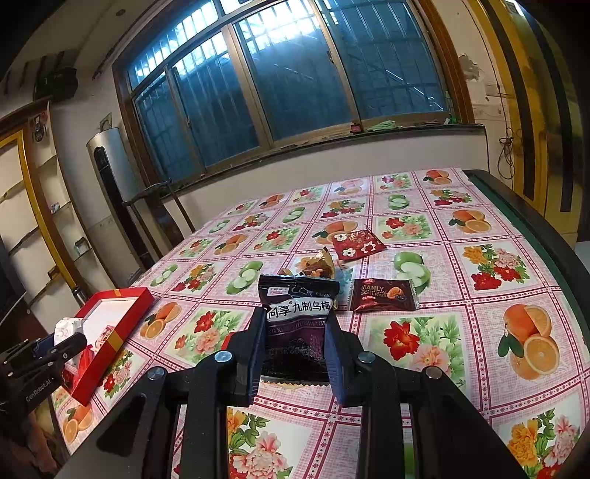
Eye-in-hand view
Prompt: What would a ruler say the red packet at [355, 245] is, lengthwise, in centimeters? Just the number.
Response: 6.6

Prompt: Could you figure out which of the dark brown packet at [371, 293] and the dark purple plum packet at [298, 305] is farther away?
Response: dark brown packet

